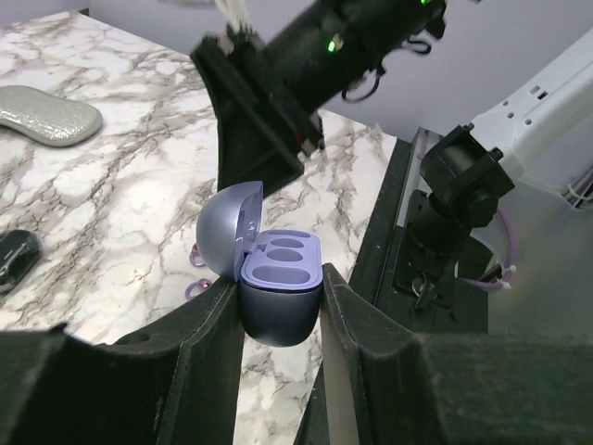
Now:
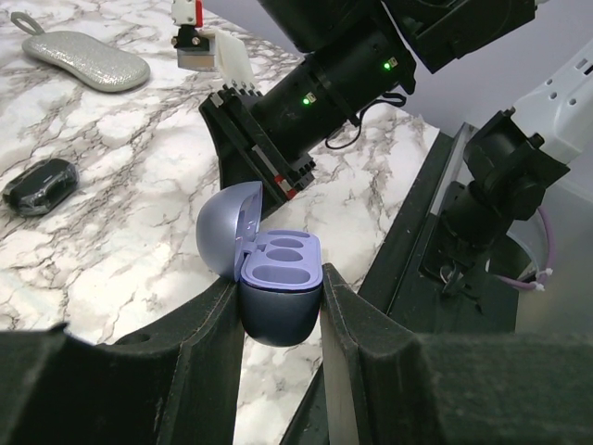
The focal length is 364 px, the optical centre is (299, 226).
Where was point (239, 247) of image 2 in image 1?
moved
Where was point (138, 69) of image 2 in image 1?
[90, 119]
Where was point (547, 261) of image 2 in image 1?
[510, 257]
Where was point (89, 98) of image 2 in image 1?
[42, 156]
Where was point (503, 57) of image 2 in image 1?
[447, 63]
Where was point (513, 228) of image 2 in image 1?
[475, 231]
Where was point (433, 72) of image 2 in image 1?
moved
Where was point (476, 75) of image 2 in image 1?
[424, 82]
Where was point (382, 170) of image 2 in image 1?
[346, 188]
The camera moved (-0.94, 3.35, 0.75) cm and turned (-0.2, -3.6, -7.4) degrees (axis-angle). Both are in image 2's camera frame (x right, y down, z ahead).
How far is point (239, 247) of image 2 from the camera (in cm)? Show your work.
Same point in image 1: it moved, so can't triangulate
Depth ≈ 11.5 cm
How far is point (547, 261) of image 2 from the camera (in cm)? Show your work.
Same point in image 1: (510, 257)
Lens distortion: small
Corrected for the turn = (510, 257) rotated by (0.2, 3.6, 7.4) degrees = (536, 286)
Parallax in y = 286 - 261 = 25 px
Pixels from centre = 286 - 226 = 60 px
Depth = (focal length · move down - pixels from centre · move ahead) / parallax = (364 · 3.35 - 60 · 0.75) / 25 = (1219.4 - 45) / 25 = 1174.4 / 25 = 47.0 cm
